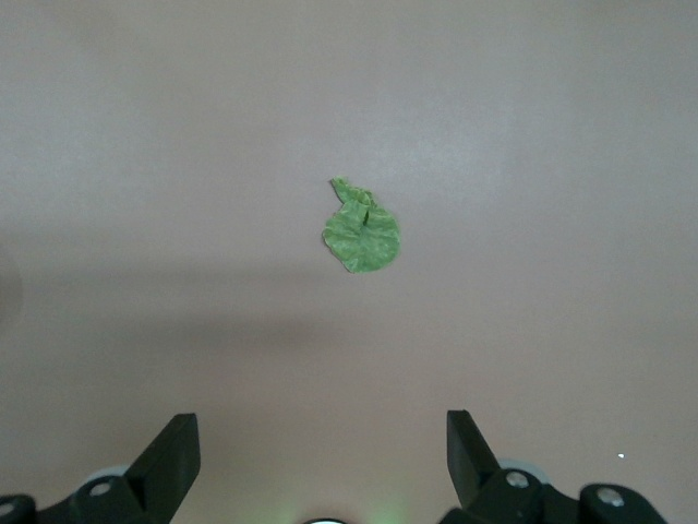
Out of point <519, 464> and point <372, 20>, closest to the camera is point <372, 20>.
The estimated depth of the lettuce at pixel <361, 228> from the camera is 629 mm.
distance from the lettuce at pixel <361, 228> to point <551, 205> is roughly 284 mm
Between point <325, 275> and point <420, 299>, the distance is 150 mm.
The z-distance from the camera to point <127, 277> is 645 mm.
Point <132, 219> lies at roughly 631 mm from the camera.
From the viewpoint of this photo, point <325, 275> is 643 mm away.
